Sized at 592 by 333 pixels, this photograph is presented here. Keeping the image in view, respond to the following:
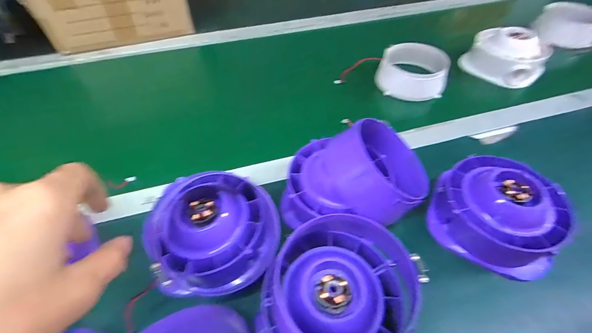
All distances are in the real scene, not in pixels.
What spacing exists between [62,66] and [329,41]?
0.578m

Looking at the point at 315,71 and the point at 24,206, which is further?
the point at 315,71

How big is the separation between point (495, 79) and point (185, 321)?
0.660 m

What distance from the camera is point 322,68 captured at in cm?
68.4

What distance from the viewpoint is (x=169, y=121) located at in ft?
2.480

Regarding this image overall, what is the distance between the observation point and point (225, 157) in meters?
0.807

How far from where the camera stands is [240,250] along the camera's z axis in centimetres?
29.6

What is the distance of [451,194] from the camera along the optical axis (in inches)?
13.06

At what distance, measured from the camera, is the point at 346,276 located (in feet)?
0.855

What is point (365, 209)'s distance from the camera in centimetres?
30.9

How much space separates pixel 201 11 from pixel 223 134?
17.47 inches

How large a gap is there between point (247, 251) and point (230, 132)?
21.73 inches

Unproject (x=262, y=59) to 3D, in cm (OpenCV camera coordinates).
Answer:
(-8.6, -27.4, 72.7)

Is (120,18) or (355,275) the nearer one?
(355,275)

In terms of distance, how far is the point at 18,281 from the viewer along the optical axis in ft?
0.365

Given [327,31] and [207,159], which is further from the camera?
[207,159]

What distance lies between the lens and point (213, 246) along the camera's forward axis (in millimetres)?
298

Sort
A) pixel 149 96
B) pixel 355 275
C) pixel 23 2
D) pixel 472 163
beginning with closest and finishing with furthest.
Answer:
pixel 355 275
pixel 472 163
pixel 23 2
pixel 149 96

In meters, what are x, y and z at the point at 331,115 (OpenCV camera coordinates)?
(0.090, -0.128, 0.714)

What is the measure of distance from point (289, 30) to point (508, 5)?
593 mm

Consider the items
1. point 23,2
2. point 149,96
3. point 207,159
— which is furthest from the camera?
point 207,159

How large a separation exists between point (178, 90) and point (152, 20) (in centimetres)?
17.2

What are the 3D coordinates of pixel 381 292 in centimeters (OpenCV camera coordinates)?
(8.1, 11.9, 26.8)
